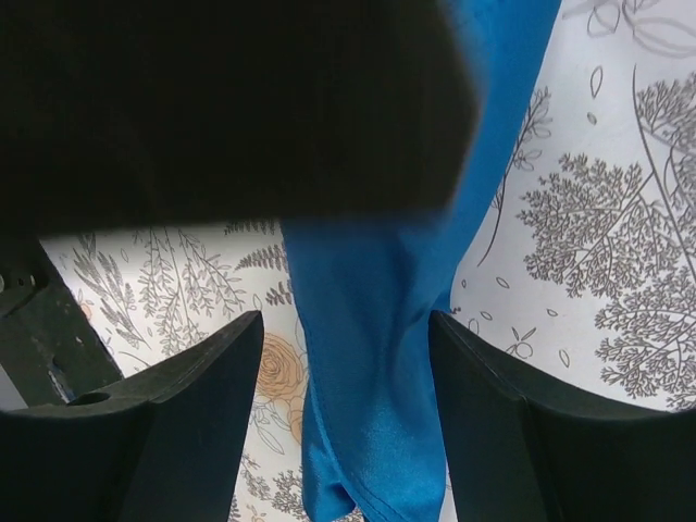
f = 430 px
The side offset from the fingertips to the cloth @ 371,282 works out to 0.4 in to the right.
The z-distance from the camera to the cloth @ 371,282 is 5.6 in.
